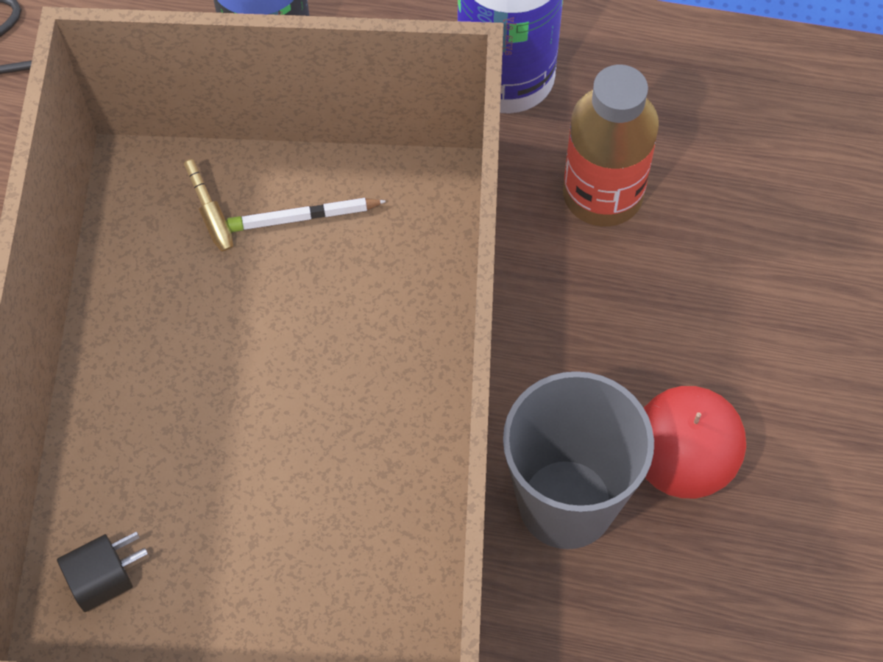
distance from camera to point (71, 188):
936 mm.
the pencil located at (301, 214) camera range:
955 mm.
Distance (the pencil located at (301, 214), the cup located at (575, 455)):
225 mm.
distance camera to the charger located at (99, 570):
838 mm.
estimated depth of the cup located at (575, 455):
884 mm.
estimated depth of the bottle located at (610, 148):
889 mm.
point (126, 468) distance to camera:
892 mm.
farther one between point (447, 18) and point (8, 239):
Point (447, 18).
